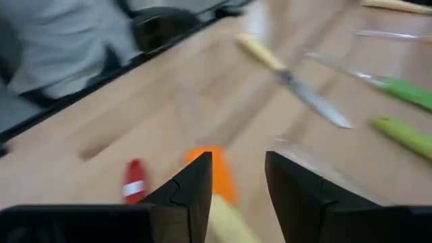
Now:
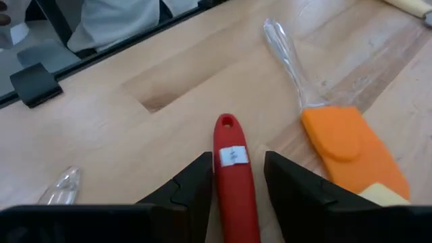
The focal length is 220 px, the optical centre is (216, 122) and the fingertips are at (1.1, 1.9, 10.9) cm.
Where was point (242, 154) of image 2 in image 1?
[140, 186]
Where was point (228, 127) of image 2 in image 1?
[134, 170]
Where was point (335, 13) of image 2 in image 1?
[227, 69]
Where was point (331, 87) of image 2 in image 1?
[212, 130]
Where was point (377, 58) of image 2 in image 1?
[244, 106]
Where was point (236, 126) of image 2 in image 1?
[140, 169]
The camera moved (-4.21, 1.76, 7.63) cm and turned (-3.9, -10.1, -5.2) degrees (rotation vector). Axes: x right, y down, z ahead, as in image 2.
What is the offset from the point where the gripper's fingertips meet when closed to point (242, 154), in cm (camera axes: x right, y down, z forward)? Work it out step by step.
In image 1: (140, 186)
Lens distortion: small
With the camera's turn undone = (140, 186) rotated by (3.9, 10.1, 5.2) degrees = (178, 163)
Shift in x = 178 - 242 = -64 px
Pixels from centre = 178 - 216 = -38 px
Depth = (focal length * move right - pixels from centre * move ahead) / shift = (220 * (-4.21) - (-38) * 7.63) / (-64) = (-926.2 - (-289.94)) / (-64) = -636.26 / (-64) = 9.9 cm
Right of the camera = (x - centre x) * depth / focal length = (242 - 216) * 9.9 / 220 = 1.2 cm
Down from the camera = (y - centre y) * depth / focal length = (154 - 122) * 9.9 / 220 = 1.4 cm
Offset = (right, down, depth) - fingertips = (1.2, 1.4, 9.9) - (1.1, 1.9, 10.9) = (0.1, -0.5, -1.0) cm
Is that point where the fingertips would close? yes
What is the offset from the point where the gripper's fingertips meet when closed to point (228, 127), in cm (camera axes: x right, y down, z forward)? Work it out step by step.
In image 1: (134, 170)
Lens distortion: small
With the camera's turn undone = (134, 170) rotated by (3.9, 10.1, 5.2) degrees = (173, 147)
Shift in x = 173 - 228 = -55 px
Pixels from centre = 173 - 216 = -43 px
Depth = (focal length * move right - pixels from centre * move ahead) / shift = (220 * (-4.21) - (-43) * 7.63) / (-55) = (-926.2 - (-328.09)) / (-55) = -598.11 / (-55) = 10.9 cm
Right of the camera = (x - centre x) * depth / focal length = (228 - 216) * 10.9 / 220 = 0.6 cm
Down from the camera = (y - centre y) * depth / focal length = (127 - 122) * 10.9 / 220 = 0.2 cm
Offset = (right, down, depth) - fingertips = (0.6, 0.2, 10.9) - (1.1, 1.9, 10.9) = (-0.5, -1.7, 0.0) cm
Is that point where the fingertips would close? maybe
